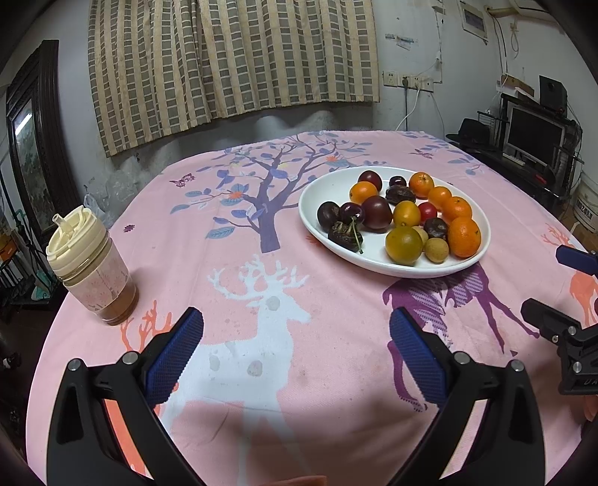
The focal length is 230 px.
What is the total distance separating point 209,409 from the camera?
13.3 cm

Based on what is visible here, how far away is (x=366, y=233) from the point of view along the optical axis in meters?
0.267

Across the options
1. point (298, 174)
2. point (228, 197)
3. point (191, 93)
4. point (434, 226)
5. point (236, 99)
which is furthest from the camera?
point (236, 99)

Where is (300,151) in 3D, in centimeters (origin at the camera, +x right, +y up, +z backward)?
(1.2, 23.8, -54.8)

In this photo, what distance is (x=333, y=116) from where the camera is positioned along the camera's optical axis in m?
1.023

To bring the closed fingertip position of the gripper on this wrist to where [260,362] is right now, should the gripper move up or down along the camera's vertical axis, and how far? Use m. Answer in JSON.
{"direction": "down", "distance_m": 0.058}

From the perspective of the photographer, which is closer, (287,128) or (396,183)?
(396,183)

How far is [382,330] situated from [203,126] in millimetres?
1159

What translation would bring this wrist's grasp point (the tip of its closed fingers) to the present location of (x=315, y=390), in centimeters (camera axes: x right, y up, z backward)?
(1.4, -7.1, -1.3)

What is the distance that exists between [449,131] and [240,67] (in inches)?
49.04

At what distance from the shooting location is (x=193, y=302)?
0.714 feet

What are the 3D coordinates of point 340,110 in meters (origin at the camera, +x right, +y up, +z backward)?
(0.227, 0.687, -1.012)

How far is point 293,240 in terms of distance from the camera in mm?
281

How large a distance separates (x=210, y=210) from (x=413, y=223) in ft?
1.013

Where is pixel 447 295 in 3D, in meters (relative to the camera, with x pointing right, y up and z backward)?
(0.153, -0.050, -0.192)

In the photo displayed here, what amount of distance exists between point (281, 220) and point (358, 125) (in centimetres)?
102.3

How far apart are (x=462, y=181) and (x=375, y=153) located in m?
0.231

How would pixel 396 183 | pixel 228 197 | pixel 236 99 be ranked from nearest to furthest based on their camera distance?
pixel 396 183 → pixel 228 197 → pixel 236 99

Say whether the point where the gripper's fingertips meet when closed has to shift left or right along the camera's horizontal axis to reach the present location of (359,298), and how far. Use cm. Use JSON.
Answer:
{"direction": "right", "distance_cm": 6.0}

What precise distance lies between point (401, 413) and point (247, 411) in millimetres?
111

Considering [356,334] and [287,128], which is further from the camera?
[287,128]

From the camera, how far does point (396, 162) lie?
0.469 metres

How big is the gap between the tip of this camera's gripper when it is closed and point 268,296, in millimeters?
94

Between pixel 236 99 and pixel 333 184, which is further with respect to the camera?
pixel 236 99

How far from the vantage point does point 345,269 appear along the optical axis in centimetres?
23.5

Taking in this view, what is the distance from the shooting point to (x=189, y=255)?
27.7cm

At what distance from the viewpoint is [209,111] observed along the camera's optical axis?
2.601ft
